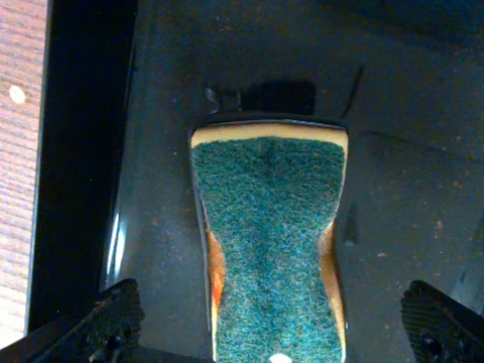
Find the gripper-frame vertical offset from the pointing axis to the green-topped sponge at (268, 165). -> 2.9 cm up
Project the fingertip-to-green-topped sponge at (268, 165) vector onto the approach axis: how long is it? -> 2.9 cm
